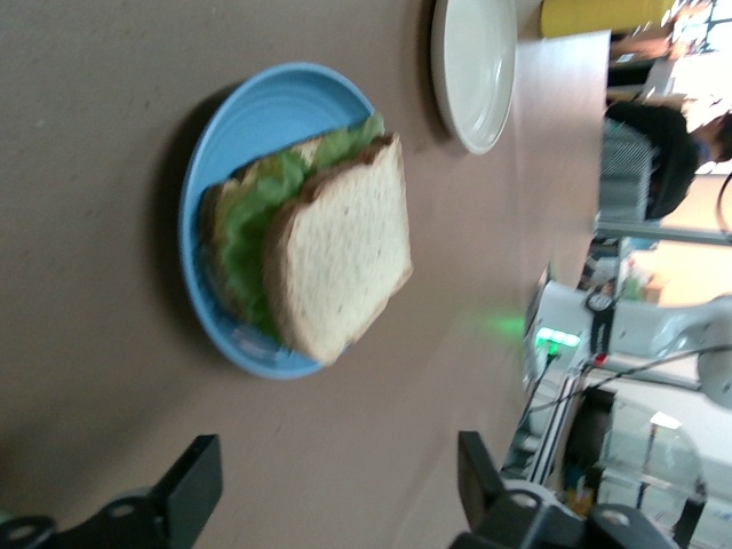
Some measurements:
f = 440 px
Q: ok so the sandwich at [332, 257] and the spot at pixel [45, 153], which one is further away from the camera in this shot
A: the sandwich at [332, 257]
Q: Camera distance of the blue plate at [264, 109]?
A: about 27.0 cm
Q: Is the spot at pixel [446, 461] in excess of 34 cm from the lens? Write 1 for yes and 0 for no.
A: 1
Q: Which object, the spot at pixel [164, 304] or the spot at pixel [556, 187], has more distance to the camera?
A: the spot at pixel [556, 187]
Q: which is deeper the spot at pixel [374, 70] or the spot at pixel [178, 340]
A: the spot at pixel [374, 70]
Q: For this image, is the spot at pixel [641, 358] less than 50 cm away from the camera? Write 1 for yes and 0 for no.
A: 0
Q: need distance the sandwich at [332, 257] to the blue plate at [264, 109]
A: about 10.1 cm
